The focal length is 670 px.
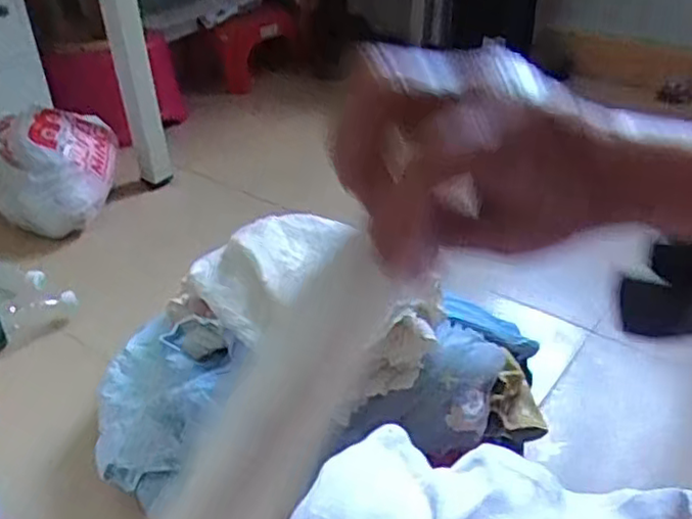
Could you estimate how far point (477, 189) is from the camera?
0.213m

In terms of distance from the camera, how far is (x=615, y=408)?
0.929 m

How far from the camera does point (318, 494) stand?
316 millimetres

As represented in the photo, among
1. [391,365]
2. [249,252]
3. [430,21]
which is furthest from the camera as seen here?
[430,21]

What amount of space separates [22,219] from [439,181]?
48.74 inches

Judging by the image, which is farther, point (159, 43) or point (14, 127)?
point (159, 43)

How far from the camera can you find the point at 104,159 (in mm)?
1308

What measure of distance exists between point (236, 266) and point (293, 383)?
0.170 meters

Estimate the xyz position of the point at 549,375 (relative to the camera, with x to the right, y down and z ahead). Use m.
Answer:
(0.337, 0.192, 1.096)

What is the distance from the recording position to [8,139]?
1.241 metres

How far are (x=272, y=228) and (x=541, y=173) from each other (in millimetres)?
670

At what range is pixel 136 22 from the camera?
1248 millimetres

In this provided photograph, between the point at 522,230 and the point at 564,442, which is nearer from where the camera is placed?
the point at 522,230

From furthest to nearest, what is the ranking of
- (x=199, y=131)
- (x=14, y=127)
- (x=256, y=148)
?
(x=199, y=131) → (x=256, y=148) → (x=14, y=127)

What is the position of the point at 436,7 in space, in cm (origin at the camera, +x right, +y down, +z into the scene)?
(27.8, -76.8, 203.5)

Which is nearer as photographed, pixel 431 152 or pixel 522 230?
pixel 431 152

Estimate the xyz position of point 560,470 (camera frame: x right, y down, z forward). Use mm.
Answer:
(275, 270, 845)

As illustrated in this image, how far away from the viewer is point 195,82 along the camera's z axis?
1.847m

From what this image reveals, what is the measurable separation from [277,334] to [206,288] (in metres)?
0.124

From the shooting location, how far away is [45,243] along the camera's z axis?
1307mm

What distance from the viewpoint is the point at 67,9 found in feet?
5.254

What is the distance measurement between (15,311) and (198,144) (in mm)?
579

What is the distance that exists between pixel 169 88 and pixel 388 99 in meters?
1.534
